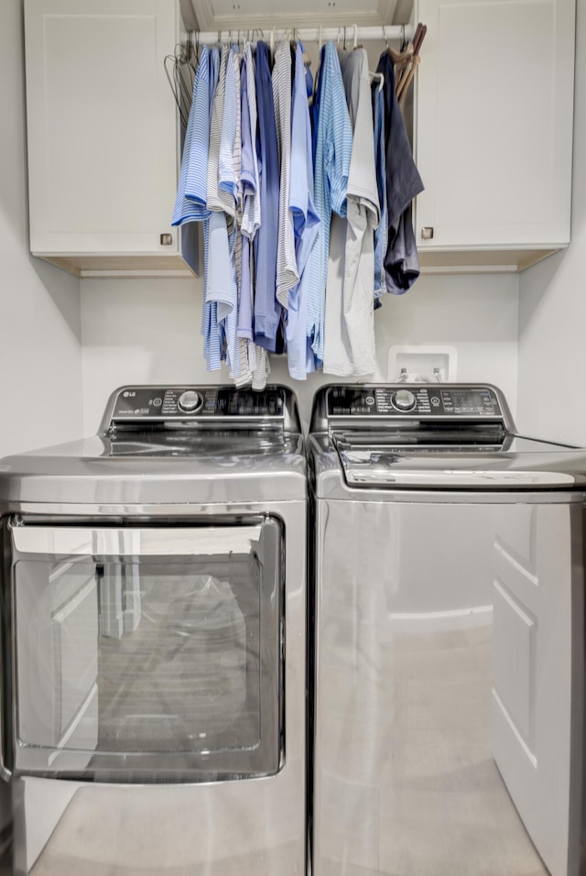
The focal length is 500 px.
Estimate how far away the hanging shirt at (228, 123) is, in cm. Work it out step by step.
Endpoints: (231, 48), (228, 194)
Actual span: about 37.7 cm
Span in pixels = sqrt((231 - 228)^2 + (194 - 48)^2) = 146 px
Depth = focal length * actual span / span in pixels = 500 * 37.7 / 146 = 129.1 cm
